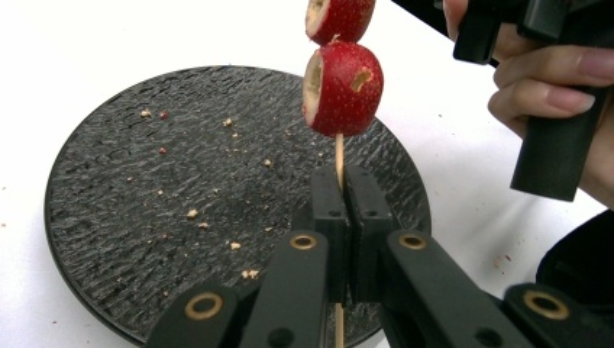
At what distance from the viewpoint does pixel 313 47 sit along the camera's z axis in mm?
343

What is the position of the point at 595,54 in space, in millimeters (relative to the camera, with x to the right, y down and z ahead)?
(106, -44, 115)

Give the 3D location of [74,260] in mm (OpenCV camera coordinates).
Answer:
(-95, 35, 128)

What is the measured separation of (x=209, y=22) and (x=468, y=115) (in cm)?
28.6

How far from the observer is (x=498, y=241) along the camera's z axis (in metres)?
0.22

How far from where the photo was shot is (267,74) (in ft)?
0.82

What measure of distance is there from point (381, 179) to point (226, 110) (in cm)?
11.8

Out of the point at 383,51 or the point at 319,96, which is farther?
the point at 383,51

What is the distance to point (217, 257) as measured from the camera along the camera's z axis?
0.15 metres

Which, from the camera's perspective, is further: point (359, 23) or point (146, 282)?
point (146, 282)

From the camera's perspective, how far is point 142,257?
0.465 ft

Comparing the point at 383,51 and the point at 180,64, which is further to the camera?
the point at 383,51

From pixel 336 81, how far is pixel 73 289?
0.12 metres

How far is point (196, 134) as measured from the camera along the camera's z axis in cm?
20.4

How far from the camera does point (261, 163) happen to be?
0.20m

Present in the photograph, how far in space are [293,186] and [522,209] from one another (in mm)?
187

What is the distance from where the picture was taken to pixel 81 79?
0.753ft

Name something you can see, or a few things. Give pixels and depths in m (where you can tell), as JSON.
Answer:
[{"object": "plate", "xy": [180, 210], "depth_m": 0.166}, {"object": "stick", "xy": [338, 152]}]
